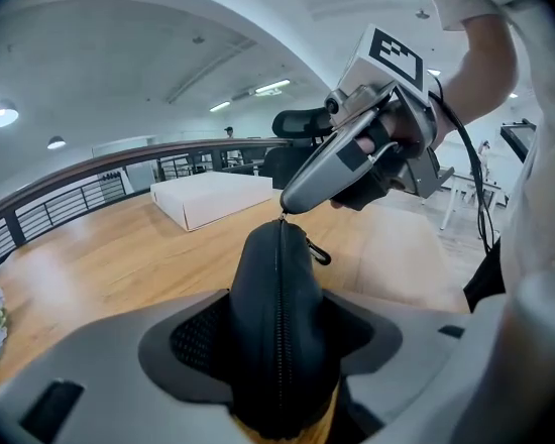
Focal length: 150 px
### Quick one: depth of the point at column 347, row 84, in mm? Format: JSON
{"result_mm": 107}

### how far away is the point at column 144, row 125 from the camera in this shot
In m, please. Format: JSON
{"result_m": 3.294}

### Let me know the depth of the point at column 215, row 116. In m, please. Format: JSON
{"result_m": 4.724}

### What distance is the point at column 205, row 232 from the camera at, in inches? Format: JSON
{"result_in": 10.1}

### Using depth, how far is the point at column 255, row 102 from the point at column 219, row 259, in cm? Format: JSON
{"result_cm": 563.8}

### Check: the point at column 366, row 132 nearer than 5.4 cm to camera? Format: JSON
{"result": false}

